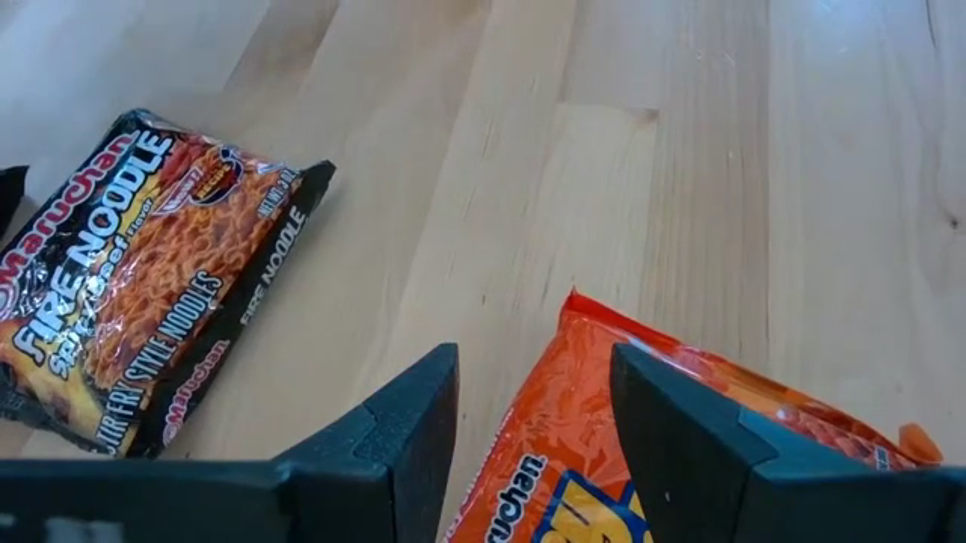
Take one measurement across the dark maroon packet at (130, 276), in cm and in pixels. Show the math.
Real size ≈ 13.1 cm
Edges: (40, 428), (212, 141)
Size in the image = √((212 - 40)² + (428 - 141)²) = 335 px
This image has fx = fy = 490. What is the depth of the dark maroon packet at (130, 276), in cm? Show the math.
Depth = focal length · real size / size in the image = 490 · 13.1 / 335 = 19.2 cm
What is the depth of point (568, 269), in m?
0.202
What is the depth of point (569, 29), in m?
0.258
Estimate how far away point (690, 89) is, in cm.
23.2
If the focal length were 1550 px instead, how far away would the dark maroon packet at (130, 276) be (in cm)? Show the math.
Depth = focal length · real size / size in the image = 1550 · 13.1 / 335 = 60.6 cm
